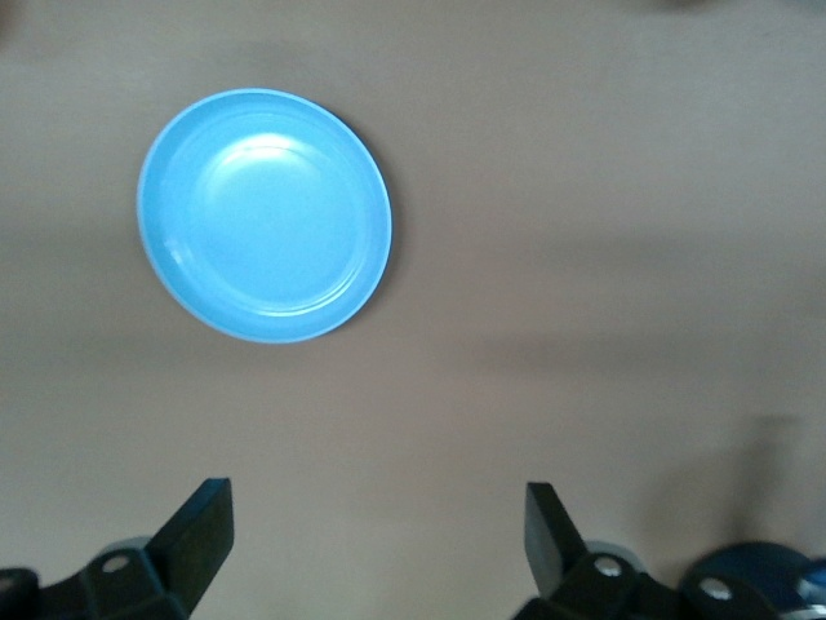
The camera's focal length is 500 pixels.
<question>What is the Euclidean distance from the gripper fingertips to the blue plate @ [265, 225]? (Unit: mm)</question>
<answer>305mm</answer>
